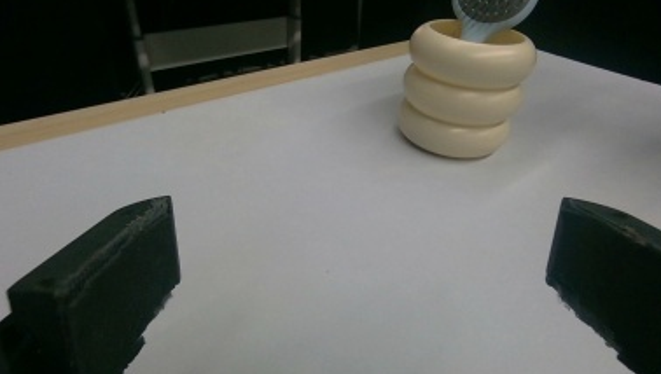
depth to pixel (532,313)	8.5in
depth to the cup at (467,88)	11.7in
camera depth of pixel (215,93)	18.5in
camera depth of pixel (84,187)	10.8in
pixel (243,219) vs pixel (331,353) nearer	pixel (331,353)
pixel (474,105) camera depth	11.9in
